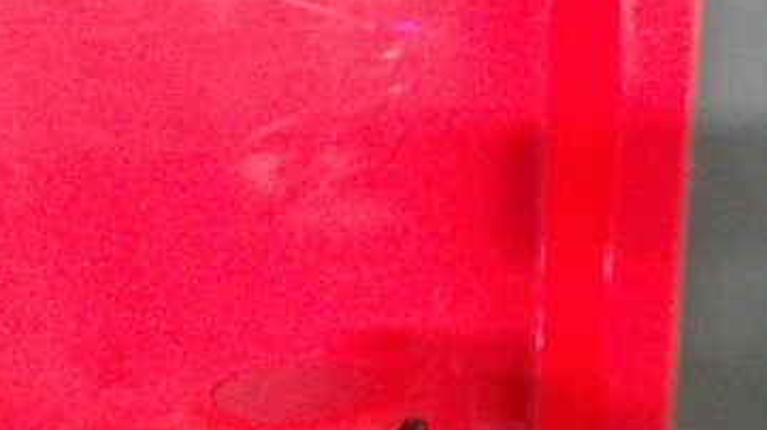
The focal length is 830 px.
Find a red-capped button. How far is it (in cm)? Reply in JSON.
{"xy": [290, 426], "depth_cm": 14.3}
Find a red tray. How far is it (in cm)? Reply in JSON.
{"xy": [167, 32], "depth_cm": 19.1}
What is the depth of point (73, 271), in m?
0.207
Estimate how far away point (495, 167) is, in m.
0.191
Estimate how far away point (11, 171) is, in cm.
20.2
